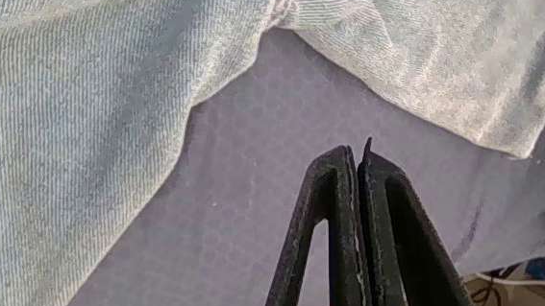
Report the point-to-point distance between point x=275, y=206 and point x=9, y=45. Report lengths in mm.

140

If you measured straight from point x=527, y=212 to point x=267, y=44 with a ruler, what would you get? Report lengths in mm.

257

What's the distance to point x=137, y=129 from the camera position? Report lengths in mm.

216

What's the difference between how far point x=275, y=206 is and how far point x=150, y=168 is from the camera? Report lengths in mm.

75

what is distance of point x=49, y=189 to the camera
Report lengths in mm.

214

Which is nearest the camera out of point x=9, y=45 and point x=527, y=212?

point x=9, y=45

